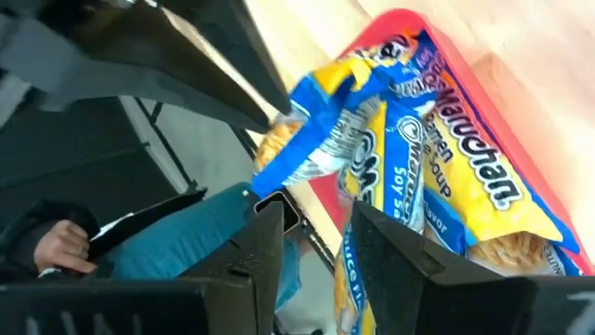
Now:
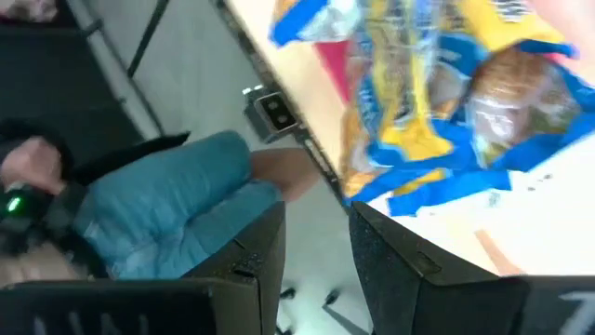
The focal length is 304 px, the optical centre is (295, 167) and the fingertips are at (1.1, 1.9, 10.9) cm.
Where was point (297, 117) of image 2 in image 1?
[299, 216]
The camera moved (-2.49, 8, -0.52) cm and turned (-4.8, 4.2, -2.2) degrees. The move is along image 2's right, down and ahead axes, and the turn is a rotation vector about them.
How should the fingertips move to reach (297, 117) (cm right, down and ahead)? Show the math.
In image 1: (299, 216)
Lens distortion: small
Corrected for the turn = (299, 216) rotated by (4.8, -4.2, 2.2) degrees = (275, 190)
Parallax in y = 190 − 117 = 73 px
Pixels from centre = 190 − 167 = 23 px
Depth = (focal length × move down − pixels from centre × move ahead) ÷ parallax = (304 × 8 − 23 × (-0.52)) ÷ 73 = (2432 − (-11.96)) ÷ 73 = 2443.96 ÷ 73 = 33.5 cm
Right of the camera = (x − centre x) × depth ÷ focal length = (297 − 295) × 33.5 ÷ 304 = 0.2 cm
Down from the camera = (y − centre y) × depth ÷ focal length = (117 − 167) × 33.5 ÷ 304 = -5.5 cm
From the fingertips = (right, down, depth) − fingertips = (0.2, -5.5, 33.5) − (1.1, 1.9, 10.9) = (-0.9, -7.4, 22.6) cm
Would the fingertips close on that exact spot? no
